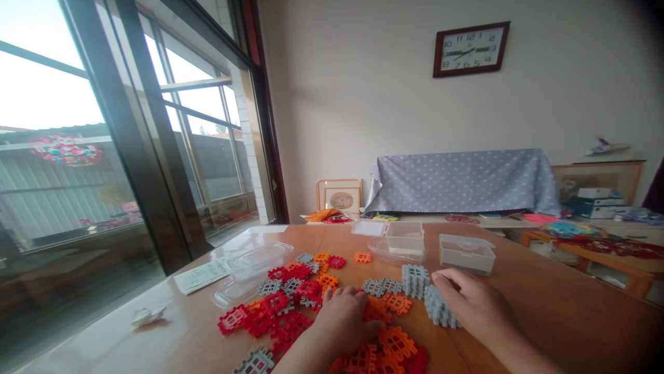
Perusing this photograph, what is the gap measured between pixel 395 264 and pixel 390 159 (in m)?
1.18

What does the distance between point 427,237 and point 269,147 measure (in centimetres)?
149.9

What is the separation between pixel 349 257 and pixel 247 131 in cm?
161.7

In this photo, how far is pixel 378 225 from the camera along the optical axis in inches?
22.46

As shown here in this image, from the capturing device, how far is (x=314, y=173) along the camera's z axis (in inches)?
75.43

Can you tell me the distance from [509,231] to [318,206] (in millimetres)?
1990

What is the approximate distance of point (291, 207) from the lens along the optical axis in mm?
2000

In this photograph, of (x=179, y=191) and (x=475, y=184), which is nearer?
(x=179, y=191)

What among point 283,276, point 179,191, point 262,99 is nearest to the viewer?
point 283,276

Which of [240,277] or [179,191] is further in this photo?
[179,191]

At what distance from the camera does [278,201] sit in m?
1.66

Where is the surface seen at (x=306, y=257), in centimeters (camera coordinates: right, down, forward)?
(-9.9, 31.0, 59.4)

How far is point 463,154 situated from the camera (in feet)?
4.56

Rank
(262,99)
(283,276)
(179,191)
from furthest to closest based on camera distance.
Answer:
1. (262,99)
2. (179,191)
3. (283,276)

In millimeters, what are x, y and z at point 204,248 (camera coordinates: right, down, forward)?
(-685, 399, 877)

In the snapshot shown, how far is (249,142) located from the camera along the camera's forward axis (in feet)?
5.09

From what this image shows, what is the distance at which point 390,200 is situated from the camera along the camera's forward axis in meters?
1.56

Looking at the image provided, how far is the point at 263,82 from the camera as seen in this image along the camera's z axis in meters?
1.32

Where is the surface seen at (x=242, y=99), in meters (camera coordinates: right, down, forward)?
(-0.787, -1.061, 1.428)

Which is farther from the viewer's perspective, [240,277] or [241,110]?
[241,110]

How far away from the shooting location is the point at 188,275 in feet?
1.74

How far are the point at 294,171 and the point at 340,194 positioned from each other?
2.131 feet

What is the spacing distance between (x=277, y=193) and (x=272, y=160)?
425 millimetres
